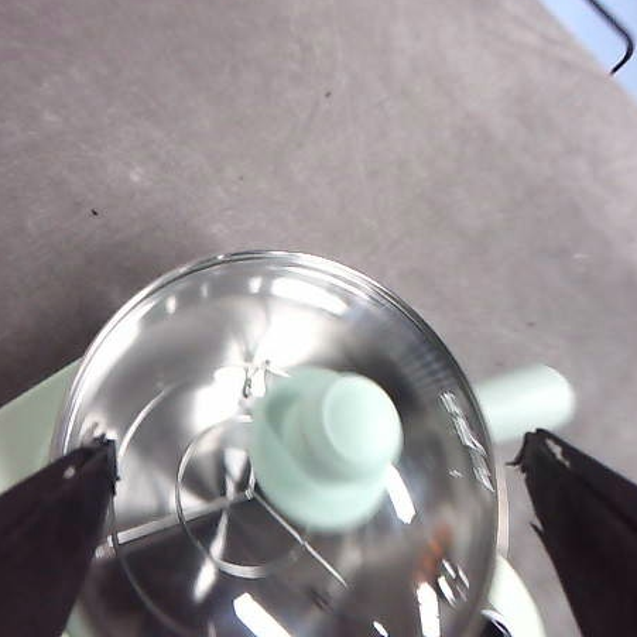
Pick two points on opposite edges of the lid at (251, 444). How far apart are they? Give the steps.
Physical span ≈ 15.3 cm
Opposite edges: (52, 444), (487, 444)
Apparent span = 487 − 52 = 435 px
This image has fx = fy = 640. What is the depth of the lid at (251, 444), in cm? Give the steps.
Depth = focal length × physical span ÷ apparent span = 640 × 15.3 ÷ 435 = 22.5 cm
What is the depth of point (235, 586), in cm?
21.7
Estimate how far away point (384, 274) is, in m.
0.459
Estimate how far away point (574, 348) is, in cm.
50.3
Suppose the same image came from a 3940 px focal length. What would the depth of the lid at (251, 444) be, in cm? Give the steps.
Depth = focal length × physical span ÷ apparent span = 3940 × 15.3 ÷ 435 = 138.6 cm
